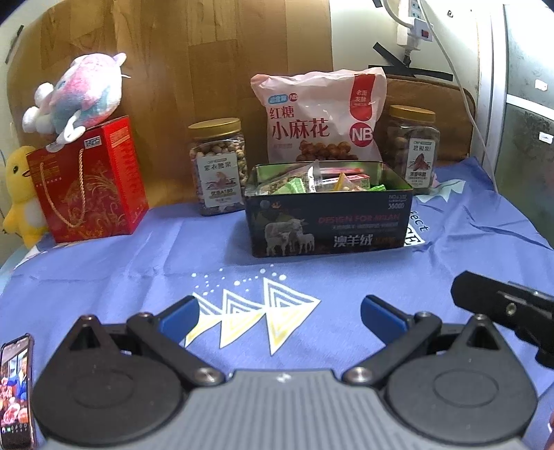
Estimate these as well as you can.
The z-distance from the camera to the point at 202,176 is 39.3 cm.
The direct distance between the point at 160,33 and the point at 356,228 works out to 47.1 cm.
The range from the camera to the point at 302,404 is 5.0 cm.
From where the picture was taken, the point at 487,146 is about 47.2 cm away.
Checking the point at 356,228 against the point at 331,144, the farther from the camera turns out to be the point at 331,144.
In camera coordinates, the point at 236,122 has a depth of 38.1 cm.
